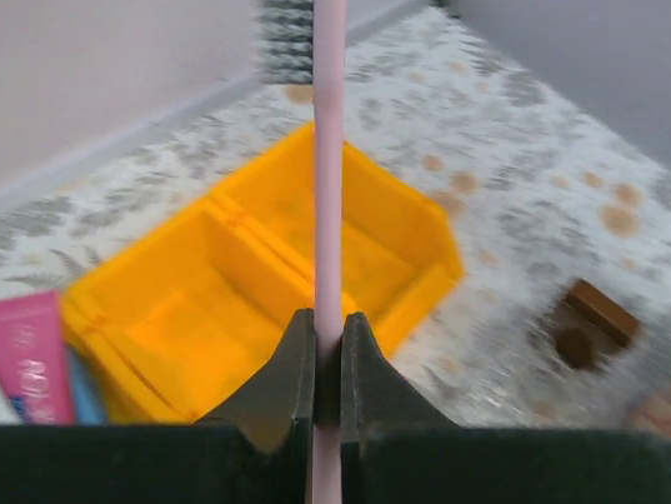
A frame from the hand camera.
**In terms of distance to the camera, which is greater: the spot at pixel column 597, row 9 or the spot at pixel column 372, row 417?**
spot at pixel column 597, row 9

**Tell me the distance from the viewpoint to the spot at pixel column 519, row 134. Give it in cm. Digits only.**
59.5

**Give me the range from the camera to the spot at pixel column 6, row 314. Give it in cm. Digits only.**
32.3

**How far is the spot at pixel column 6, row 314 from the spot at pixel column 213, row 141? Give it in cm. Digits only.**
27.5

